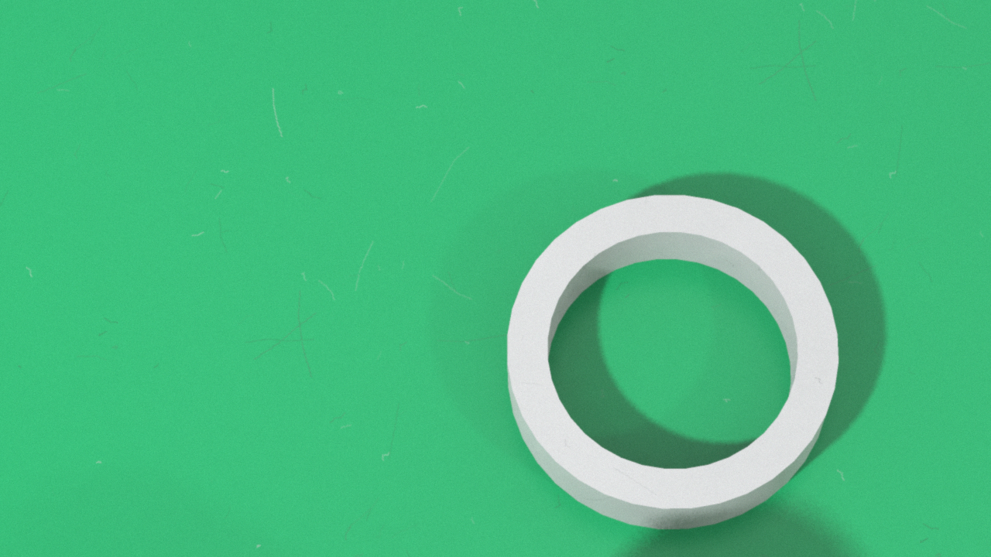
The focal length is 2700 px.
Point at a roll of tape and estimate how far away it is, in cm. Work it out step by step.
Pixel: (708, 245)
Edges: (672, 195), (672, 528)
Size in the image = 528 - 195 = 333 px
Real size ≈ 10.3 cm
Depth = focal length * real size / size in the image = 2700 * 10.3 / 333 = 83.5 cm
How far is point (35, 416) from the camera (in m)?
0.840
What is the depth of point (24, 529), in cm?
82.8
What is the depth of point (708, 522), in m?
0.822
